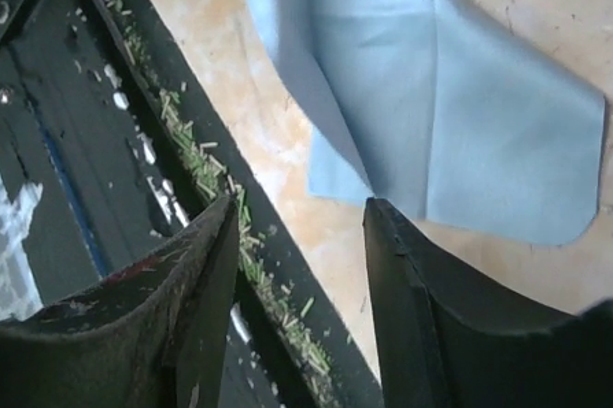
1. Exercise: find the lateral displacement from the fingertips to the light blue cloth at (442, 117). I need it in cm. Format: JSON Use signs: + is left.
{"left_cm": -4.4}
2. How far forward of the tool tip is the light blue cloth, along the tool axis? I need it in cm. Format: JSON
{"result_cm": 3.7}
